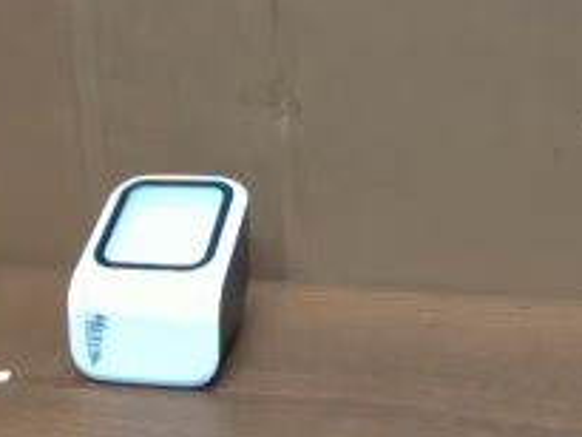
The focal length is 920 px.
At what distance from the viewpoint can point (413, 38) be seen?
0.59m

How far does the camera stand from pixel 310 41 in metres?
0.61

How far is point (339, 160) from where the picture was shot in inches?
24.90

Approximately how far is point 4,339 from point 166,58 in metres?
0.22

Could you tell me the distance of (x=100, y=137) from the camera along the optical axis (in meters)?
0.67

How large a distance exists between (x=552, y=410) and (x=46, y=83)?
41.2 centimetres

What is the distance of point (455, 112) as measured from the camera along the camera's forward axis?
0.60 metres

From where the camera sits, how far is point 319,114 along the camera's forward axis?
0.62 meters

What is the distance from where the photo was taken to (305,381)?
523 mm

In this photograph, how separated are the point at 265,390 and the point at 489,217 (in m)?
0.20

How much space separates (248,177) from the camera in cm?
65.2

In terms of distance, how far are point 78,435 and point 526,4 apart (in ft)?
1.19

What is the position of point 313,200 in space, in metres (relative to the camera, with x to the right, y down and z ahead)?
(0.015, -0.012, 0.646)

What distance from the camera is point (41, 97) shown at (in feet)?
2.20

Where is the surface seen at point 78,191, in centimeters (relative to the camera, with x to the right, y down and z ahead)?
(-16.1, -2.0, 68.9)

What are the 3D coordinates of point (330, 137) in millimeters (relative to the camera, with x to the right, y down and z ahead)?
(25, -53, 628)

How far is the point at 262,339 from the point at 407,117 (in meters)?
0.17

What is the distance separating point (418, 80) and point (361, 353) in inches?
7.00
